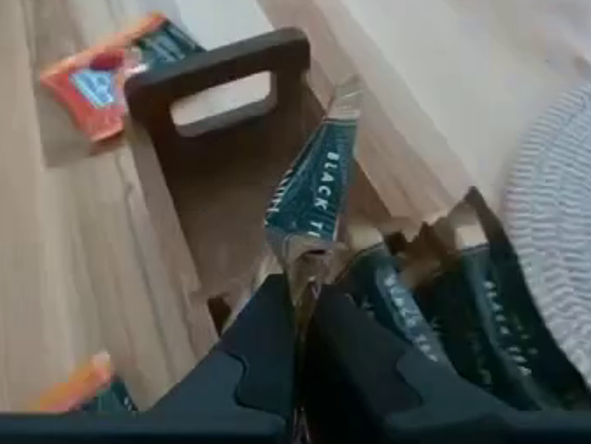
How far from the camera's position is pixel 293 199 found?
0.103 m

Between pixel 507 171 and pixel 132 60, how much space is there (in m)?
0.186

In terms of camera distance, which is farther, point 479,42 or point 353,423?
point 479,42

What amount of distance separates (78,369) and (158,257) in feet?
0.172

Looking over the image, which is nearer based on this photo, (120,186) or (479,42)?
(120,186)

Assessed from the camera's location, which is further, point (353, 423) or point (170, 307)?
point (170, 307)

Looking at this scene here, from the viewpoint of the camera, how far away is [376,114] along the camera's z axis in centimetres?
26.8

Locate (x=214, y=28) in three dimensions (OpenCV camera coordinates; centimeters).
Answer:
(-4.5, -10.6, 30.4)

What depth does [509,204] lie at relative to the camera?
0.760 ft

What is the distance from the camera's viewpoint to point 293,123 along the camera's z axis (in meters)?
0.228

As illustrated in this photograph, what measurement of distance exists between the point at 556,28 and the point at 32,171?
26.9 cm

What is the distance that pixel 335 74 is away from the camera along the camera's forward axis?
0.928ft

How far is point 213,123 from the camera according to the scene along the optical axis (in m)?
0.222

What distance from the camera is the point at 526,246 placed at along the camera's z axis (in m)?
0.220

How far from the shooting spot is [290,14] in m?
0.310

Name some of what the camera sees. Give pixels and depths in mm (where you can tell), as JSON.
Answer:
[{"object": "dark green band", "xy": [313, 185]}, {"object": "brown wooden tray", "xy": [220, 229], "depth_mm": 227}]

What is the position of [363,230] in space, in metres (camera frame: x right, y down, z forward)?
(0.017, 0.002, 0.151)
